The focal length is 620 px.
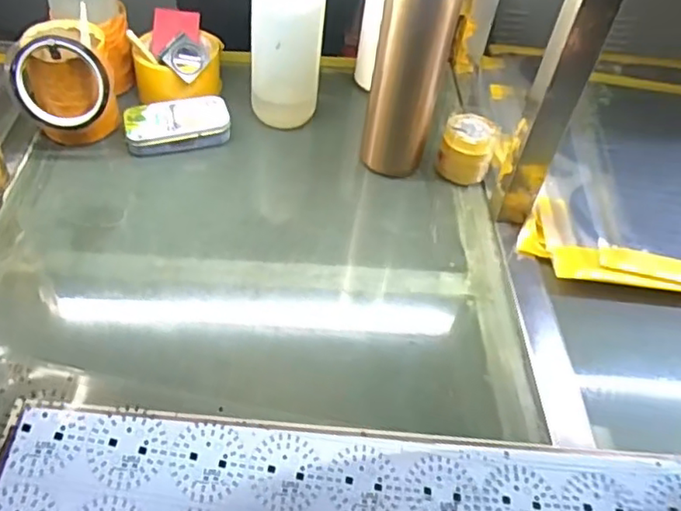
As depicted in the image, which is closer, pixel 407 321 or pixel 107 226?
pixel 107 226

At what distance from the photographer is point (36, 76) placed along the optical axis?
0.585 meters

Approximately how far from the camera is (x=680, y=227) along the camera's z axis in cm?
63.6

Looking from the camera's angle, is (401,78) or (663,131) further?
(663,131)

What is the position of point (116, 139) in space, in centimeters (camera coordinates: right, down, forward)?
(-24.7, -12.8, 65.6)

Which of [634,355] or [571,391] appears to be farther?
[634,355]

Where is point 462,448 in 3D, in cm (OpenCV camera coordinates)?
(8.2, 13.3, 44.9)

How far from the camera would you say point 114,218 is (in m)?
0.601

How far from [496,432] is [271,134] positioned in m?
0.402

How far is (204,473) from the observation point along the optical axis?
15.45 inches

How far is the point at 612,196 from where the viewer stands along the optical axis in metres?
0.652

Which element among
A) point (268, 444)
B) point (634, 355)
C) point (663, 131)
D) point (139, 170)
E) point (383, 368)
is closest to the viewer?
point (268, 444)

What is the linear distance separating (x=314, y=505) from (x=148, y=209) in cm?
35.2

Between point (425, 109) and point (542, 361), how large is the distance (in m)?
0.252

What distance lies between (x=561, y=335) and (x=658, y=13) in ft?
6.138

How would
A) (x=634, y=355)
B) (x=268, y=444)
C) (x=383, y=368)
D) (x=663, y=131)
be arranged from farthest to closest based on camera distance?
(x=663, y=131) → (x=634, y=355) → (x=383, y=368) → (x=268, y=444)

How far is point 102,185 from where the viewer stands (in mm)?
624

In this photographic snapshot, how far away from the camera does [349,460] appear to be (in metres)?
0.425

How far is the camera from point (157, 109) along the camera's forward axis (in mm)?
655

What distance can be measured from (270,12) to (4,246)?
34.1cm

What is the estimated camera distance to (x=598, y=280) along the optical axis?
1.892 feet

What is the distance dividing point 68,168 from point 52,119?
0.058 meters

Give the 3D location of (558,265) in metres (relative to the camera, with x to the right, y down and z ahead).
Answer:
(0.188, 0.008, 0.571)
